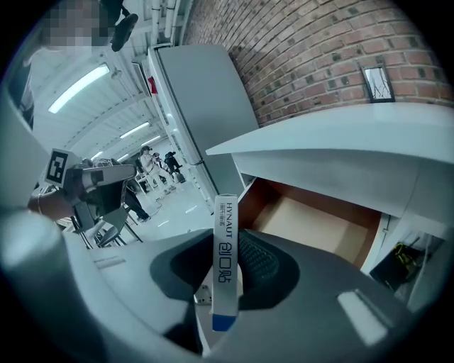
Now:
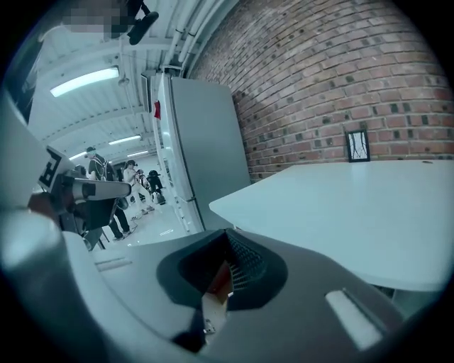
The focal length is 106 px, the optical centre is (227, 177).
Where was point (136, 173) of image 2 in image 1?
[152, 156]
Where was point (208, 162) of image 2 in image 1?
[213, 122]
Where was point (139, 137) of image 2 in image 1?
[148, 124]
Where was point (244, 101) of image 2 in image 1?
[242, 54]
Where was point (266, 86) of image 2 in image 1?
[262, 33]
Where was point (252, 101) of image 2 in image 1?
[251, 52]
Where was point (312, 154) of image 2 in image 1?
[328, 97]
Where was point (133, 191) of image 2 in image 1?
[153, 175]
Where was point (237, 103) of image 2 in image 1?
[236, 59]
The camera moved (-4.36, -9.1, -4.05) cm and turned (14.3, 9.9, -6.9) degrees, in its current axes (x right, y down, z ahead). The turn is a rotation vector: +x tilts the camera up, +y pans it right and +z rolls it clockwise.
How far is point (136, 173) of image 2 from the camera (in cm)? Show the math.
In image 1: (152, 156)
Lens distortion: too large to triangulate
Depth ≈ 233.1 cm
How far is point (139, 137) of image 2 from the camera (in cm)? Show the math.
In image 1: (148, 124)
Lens distortion: too large to triangulate
Depth ≈ 310.9 cm
